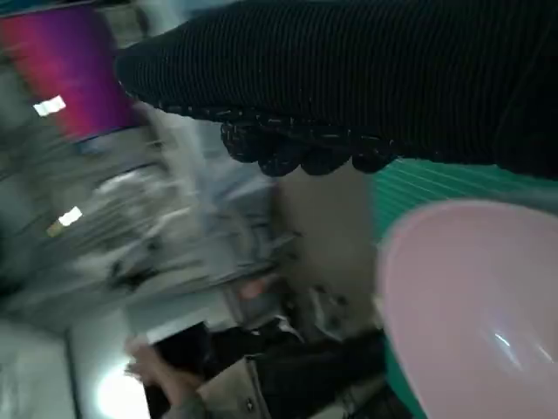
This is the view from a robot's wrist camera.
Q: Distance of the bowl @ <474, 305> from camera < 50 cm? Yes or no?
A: yes
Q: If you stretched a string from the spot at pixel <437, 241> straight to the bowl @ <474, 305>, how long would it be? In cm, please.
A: 5.5 cm
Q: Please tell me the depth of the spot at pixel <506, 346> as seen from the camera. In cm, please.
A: 23.2 cm
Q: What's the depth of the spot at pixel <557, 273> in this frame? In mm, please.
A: 191 mm
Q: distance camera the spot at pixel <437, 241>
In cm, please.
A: 23.0 cm
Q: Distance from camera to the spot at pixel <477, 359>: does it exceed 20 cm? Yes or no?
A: yes
